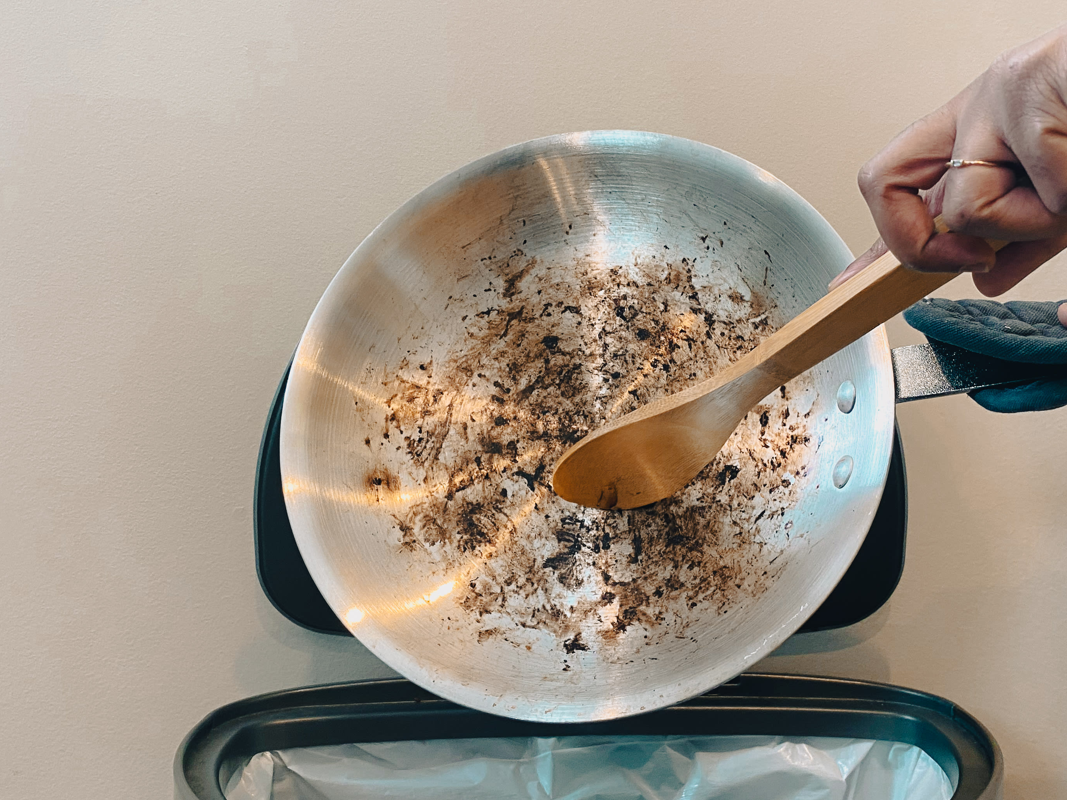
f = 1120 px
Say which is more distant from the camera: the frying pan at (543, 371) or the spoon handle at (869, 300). That's the frying pan.
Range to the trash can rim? Looks like 21.6 inches.
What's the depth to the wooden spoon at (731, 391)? That's 18.1 inches.
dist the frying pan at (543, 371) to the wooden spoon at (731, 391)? It comes to 4.5 inches.
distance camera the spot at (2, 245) I'd estimate 23.8 inches.
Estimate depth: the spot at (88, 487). Maybe 23.8 inches.
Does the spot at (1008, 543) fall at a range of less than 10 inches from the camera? Nope.
